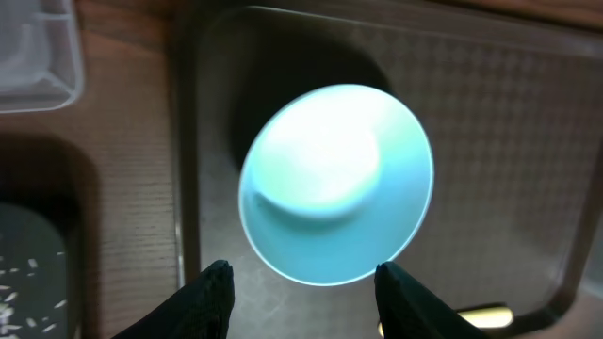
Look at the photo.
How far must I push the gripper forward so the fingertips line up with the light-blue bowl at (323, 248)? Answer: 3.7 inches
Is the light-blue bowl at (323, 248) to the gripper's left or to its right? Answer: Right
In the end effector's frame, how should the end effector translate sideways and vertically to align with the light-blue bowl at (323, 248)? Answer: Right by 0.6 inches; down by 2.7 inches
